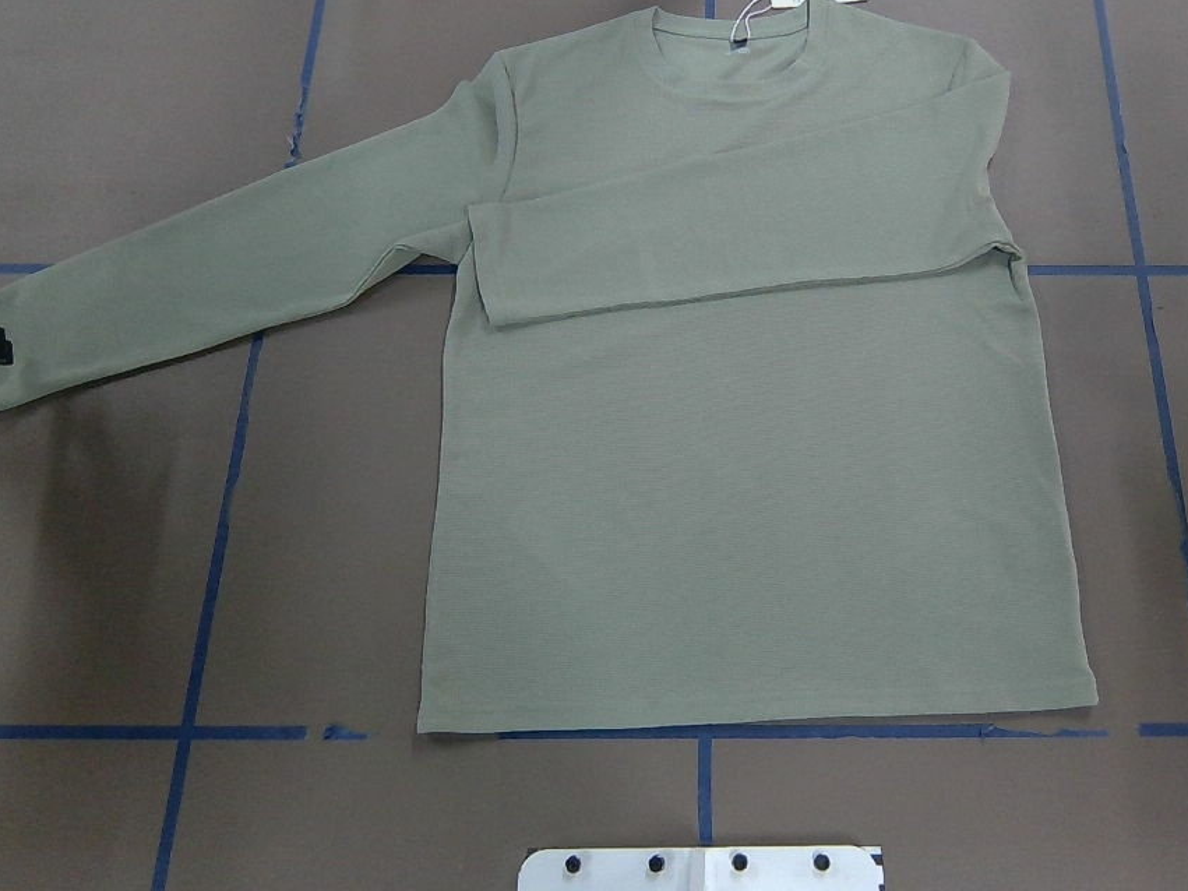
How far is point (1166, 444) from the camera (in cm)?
84.4
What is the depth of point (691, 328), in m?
0.878
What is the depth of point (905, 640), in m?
0.784
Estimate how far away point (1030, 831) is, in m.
0.736
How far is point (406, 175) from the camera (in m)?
0.930
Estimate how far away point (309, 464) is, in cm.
82.8
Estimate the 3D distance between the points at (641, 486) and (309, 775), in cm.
33.4
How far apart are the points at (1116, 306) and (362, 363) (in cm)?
68.0
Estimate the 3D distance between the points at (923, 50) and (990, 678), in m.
0.608
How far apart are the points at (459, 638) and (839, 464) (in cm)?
34.1
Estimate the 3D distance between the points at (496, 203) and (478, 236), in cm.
3.8
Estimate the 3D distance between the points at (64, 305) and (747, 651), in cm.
68.0
